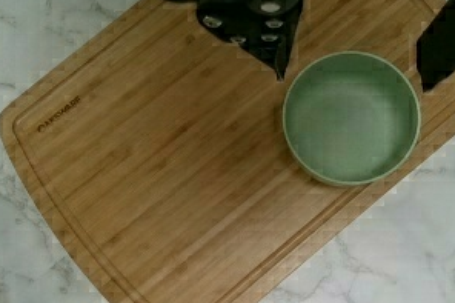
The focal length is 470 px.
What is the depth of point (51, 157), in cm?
45.5
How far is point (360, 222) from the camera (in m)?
0.446
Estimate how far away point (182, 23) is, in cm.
47.3
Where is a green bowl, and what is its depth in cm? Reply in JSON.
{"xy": [351, 117], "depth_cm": 44.0}
